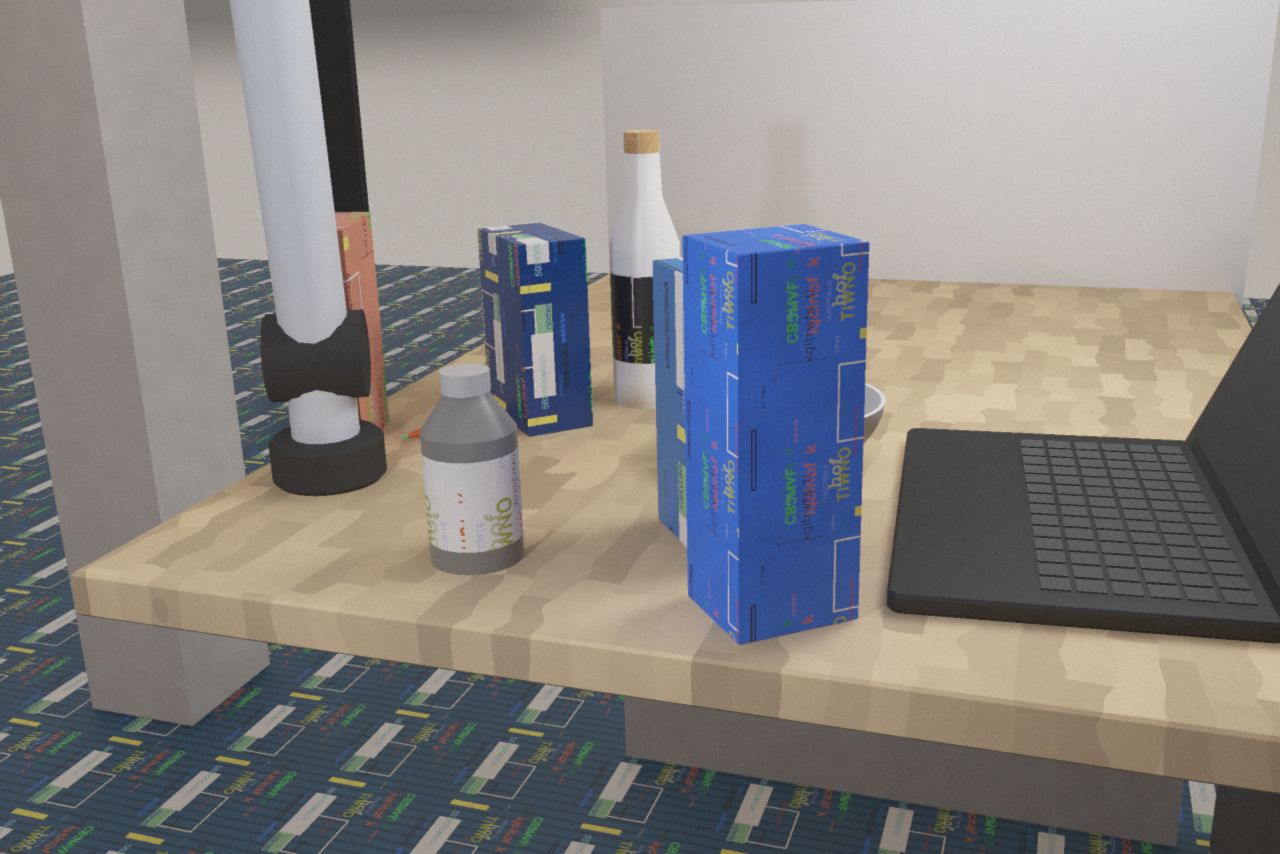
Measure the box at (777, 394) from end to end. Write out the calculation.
Physical size ≈ 21.7 cm
Opposite edges: (775, 227), (782, 635)
Size in pixels = √((782 - 775)² + (635 - 227)²) = 408 px
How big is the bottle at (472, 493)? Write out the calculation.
Physical size ≈ 12.7 cm
Opposite edges: (463, 364), (478, 574)
Size in pixels = √((478 - 463)² + (574 - 364)²) = 211 px
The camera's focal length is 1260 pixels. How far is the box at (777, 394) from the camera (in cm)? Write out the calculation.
Depth = focal length × physical size / size in pixels = 1260 × 21.7 / 408 = 67.0 cm
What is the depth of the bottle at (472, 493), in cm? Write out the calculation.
Depth = focal length × physical size / size in pixels = 1260 × 12.7 / 211 = 75.8 cm
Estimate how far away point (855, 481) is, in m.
0.670
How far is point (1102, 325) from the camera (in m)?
1.325
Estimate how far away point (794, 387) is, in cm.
63.9
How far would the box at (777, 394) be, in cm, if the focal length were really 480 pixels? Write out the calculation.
Depth = focal length × physical size / size in pixels = 480 × 21.7 / 408 = 25.5 cm
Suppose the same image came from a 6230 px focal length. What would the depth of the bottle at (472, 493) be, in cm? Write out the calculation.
Depth = focal length × physical size / size in pixels = 6230 × 12.7 / 211 = 375.0 cm
